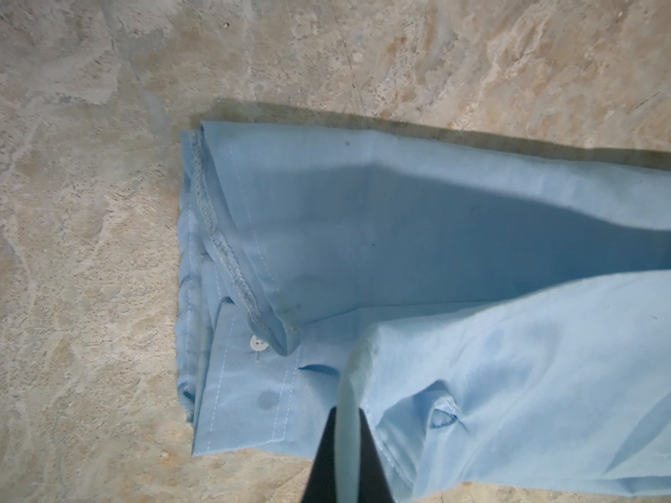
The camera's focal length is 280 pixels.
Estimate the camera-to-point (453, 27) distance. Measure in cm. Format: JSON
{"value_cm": 15.8}
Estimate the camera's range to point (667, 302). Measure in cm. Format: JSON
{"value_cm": 16.8}
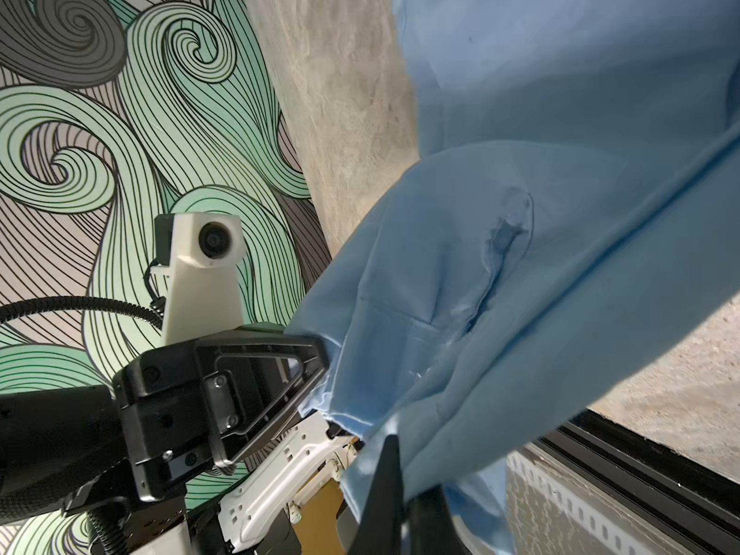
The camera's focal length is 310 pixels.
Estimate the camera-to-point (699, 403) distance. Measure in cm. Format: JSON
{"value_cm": 16.9}
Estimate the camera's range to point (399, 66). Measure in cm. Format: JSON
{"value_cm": 28.0}
